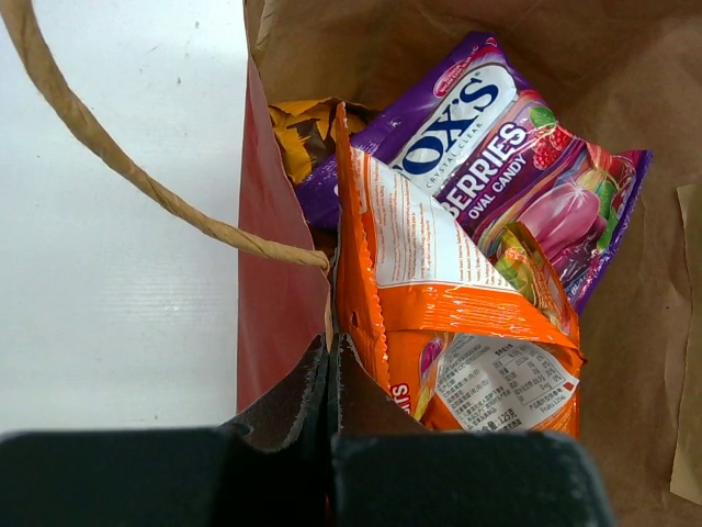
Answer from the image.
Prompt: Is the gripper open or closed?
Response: The gripper is closed.

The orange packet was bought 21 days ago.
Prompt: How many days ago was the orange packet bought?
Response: 21 days

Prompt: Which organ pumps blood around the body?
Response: The heart

Prompt: Of the two, the spot at [412, 326] and the purple bag at [494, 144], which is closest to the camera? Reply in plain English.
Response: Of the spot at [412, 326] and the purple bag at [494, 144], the camera is closer to the spot at [412, 326].

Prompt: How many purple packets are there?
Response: One

Prompt: i need the depth for the spot at [149, 34]
Reply in plain English.
Response: Seen from the camera, the spot at [149, 34] lies at a depth of 38.5 cm.

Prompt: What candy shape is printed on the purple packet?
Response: Oval

